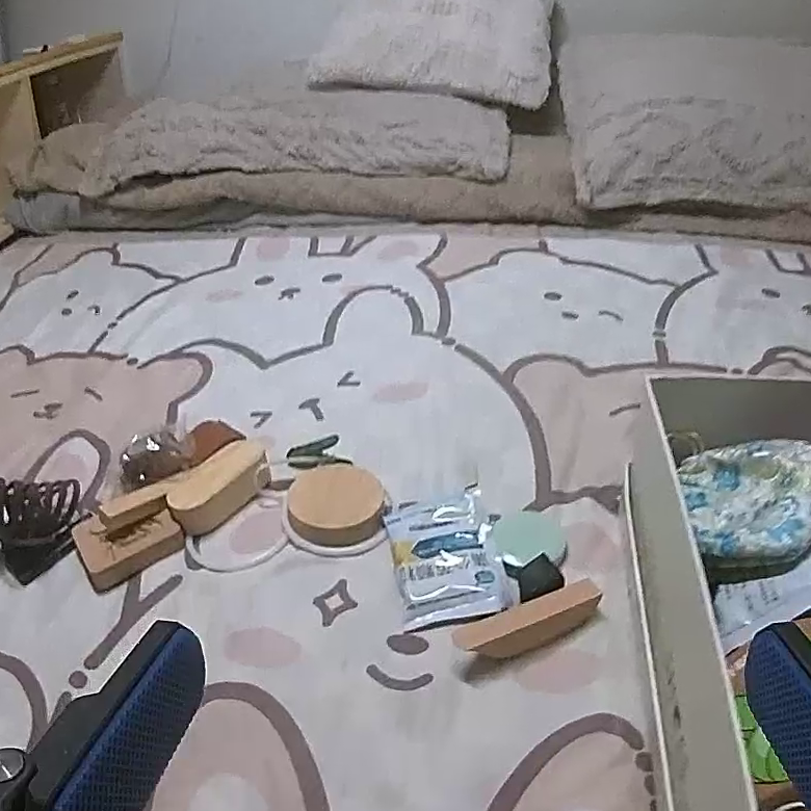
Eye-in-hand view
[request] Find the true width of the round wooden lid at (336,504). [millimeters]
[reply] 65 mm.
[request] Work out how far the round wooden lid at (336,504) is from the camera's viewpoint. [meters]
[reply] 0.421 m.
